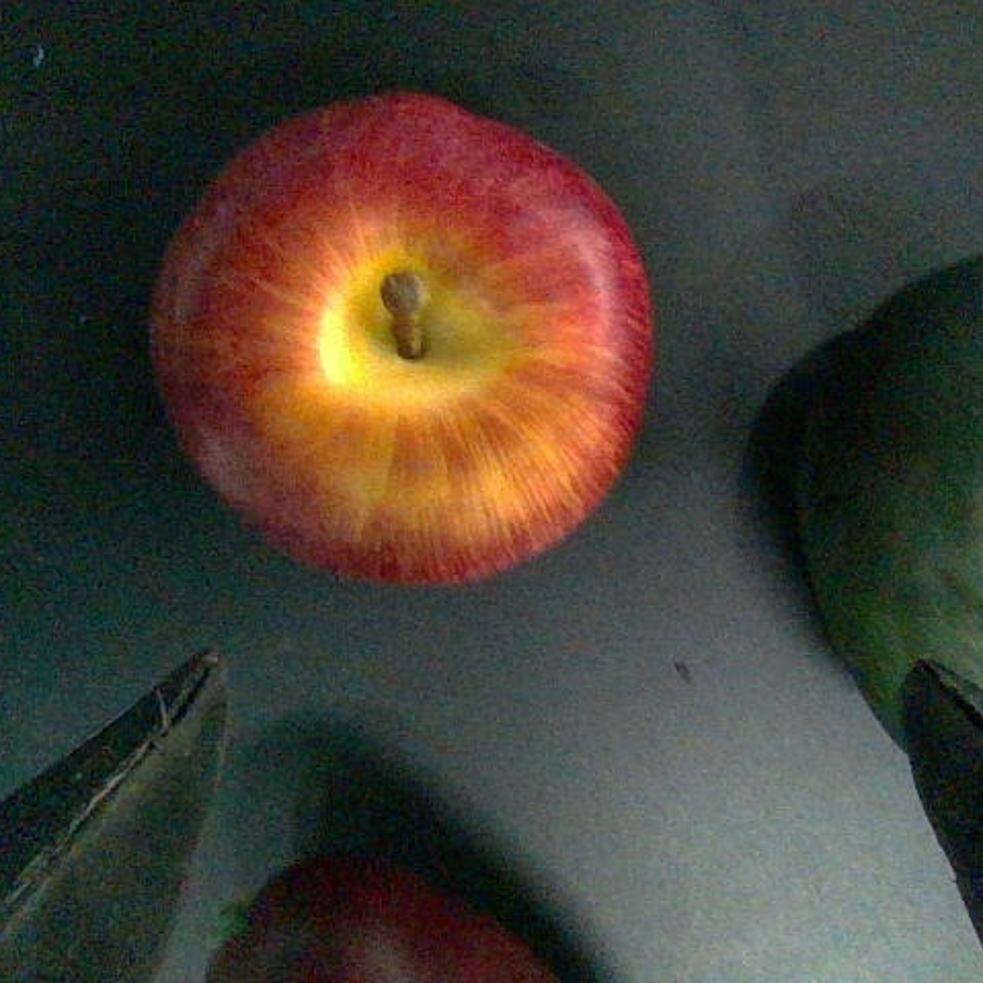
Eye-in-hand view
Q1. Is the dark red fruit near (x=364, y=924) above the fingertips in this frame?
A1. No

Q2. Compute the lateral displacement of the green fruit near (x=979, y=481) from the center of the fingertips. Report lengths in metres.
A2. 0.069 m right

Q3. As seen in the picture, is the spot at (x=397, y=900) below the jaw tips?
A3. Yes

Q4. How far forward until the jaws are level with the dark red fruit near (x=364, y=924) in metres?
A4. About 0.015 m

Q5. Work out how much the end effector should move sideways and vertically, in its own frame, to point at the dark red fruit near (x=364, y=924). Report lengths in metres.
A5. 0.033 m left / 0.074 m down

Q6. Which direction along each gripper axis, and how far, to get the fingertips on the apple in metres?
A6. 0.023 m left / 0.029 m up / 0.043 m forward

